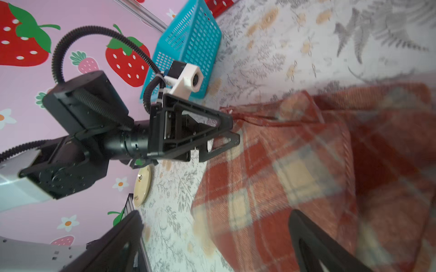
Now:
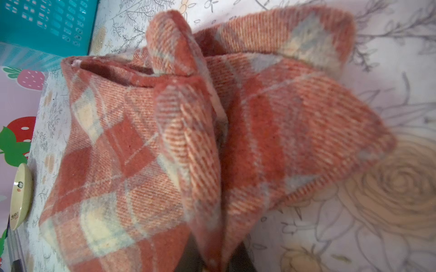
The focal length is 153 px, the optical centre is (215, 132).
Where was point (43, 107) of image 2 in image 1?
hidden
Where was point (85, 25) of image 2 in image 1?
[207, 78]
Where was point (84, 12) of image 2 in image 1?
[207, 70]
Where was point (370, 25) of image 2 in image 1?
out of view
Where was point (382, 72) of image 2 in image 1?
out of view
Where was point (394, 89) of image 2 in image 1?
out of view
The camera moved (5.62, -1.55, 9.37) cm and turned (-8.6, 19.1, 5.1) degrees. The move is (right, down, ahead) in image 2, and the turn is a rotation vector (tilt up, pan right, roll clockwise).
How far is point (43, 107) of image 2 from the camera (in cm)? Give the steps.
Same point in image 1: hidden, so can't triangulate
Estimated depth ≈ 42.4 cm
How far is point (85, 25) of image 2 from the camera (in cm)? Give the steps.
Same point in image 1: (207, 78)
Lens distortion: small, but non-square pixels can throw off triangulation
Estimated depth ≈ 25.9 cm
